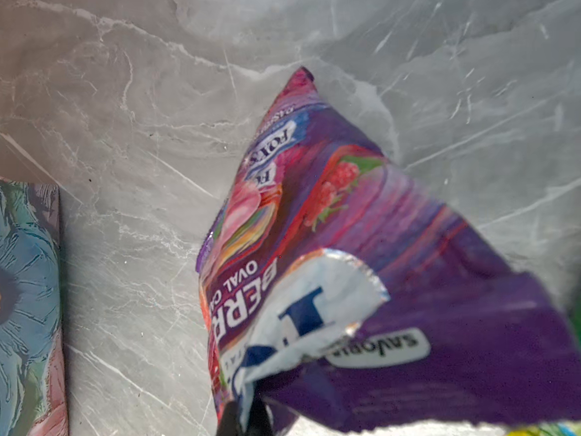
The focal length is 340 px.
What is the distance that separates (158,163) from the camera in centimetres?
23.5

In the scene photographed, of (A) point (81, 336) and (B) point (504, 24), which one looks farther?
(A) point (81, 336)

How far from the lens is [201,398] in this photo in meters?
0.22

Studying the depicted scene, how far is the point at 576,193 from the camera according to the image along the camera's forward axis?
0.17 metres

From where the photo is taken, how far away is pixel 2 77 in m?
0.29

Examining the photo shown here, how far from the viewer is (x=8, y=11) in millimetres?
291

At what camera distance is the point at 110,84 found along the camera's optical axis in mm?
249

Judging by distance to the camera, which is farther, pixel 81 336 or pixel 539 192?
pixel 81 336

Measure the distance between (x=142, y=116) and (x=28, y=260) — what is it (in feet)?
0.41

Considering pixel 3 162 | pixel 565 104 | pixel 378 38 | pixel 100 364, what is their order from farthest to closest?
pixel 3 162
pixel 100 364
pixel 378 38
pixel 565 104

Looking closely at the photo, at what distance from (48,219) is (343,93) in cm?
23.3

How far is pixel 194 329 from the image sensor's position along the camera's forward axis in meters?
0.22

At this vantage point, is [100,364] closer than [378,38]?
No

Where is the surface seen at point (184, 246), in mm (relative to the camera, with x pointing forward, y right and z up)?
(227, -76, -19)

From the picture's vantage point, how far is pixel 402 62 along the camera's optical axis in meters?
0.19

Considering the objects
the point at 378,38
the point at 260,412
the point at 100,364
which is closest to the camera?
the point at 260,412

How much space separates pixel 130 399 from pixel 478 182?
26.6 cm

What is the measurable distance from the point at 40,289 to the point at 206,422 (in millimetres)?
146

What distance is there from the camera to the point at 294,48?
20.5 cm

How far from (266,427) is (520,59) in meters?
0.18

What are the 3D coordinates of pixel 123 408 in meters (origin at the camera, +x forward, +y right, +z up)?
(0.243, -0.131, -0.139)

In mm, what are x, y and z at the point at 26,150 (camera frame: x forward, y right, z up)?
(281, -245, 59)

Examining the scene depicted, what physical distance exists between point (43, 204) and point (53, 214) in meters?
0.01
